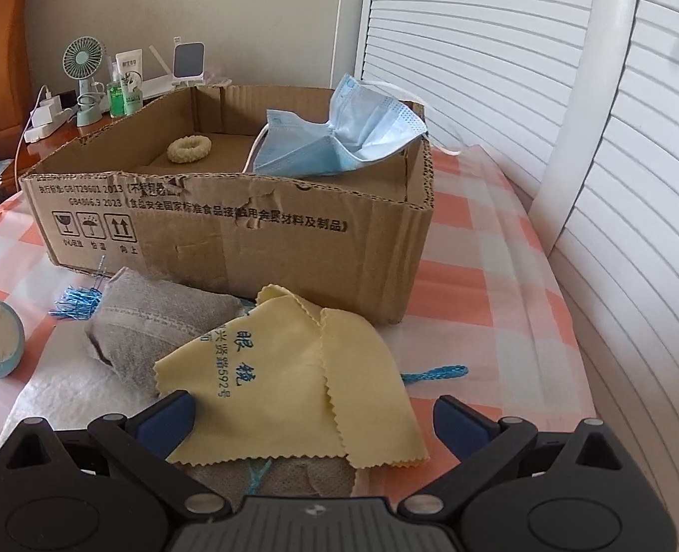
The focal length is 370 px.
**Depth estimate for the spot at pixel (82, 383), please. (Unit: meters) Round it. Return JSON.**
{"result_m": 0.15}

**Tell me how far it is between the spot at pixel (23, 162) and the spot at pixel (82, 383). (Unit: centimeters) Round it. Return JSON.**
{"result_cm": 67}

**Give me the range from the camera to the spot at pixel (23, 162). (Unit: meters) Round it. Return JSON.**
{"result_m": 0.51}

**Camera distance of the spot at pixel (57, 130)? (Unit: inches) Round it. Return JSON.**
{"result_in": 25}

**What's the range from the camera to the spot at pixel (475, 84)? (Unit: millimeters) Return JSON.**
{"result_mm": 474}

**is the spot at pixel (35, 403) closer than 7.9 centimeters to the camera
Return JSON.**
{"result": false}

